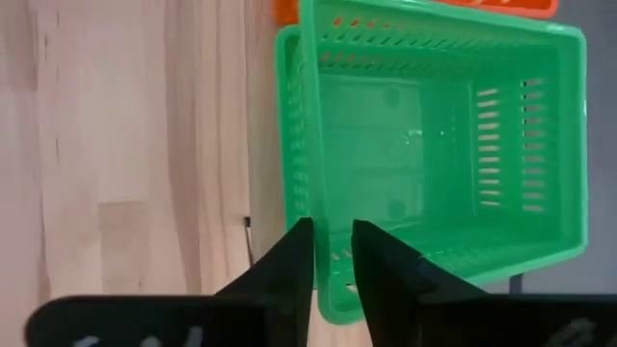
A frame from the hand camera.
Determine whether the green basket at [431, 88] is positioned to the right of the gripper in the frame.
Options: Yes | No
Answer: Yes
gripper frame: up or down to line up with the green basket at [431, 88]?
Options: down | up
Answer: up
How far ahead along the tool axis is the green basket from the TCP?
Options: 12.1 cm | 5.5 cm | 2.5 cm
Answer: 12.1 cm
